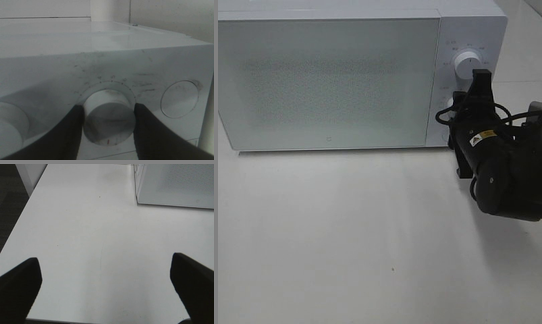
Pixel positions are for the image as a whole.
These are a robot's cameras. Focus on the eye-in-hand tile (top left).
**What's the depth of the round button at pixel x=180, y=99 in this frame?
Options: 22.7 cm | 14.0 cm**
14.0 cm

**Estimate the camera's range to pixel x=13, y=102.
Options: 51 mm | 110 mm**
110 mm

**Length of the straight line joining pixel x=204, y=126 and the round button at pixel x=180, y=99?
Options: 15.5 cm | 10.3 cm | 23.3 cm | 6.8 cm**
6.8 cm

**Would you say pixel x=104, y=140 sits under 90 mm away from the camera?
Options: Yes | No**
No

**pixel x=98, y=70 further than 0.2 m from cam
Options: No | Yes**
No

